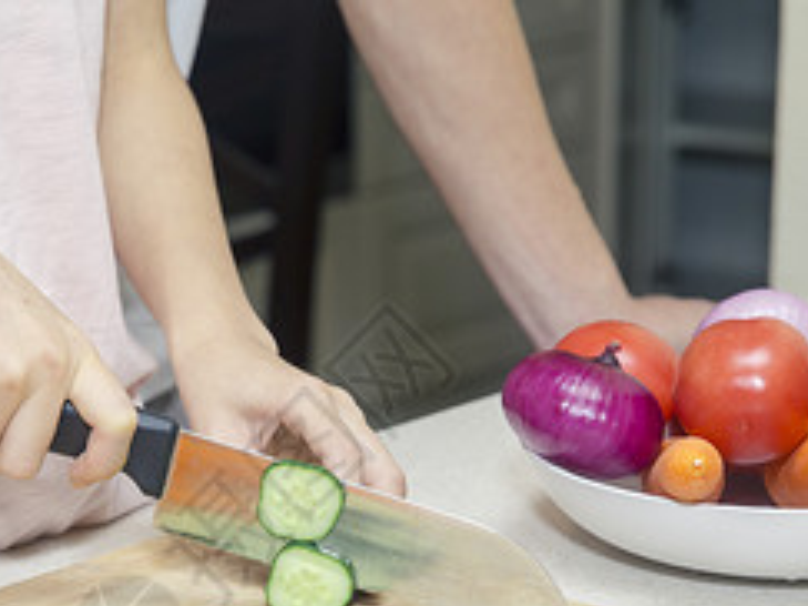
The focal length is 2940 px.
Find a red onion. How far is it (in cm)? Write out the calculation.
Location: (583, 414)
Edges: (507, 377), (656, 447)
Apparent size = √((656 − 507)² + (447 − 377)²) = 165 px
Actual size ≈ 8.2 cm
Distance from the camera = focal length × actual size ÷ apparent size = 2940 × 8.2 ÷ 165 = 146.1 cm
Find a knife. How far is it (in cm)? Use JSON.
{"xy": [364, 524], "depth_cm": 144.9}
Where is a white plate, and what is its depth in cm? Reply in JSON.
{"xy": [756, 531], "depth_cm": 144.2}
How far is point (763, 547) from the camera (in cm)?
144.9
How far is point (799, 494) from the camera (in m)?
1.455
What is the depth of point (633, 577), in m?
1.513
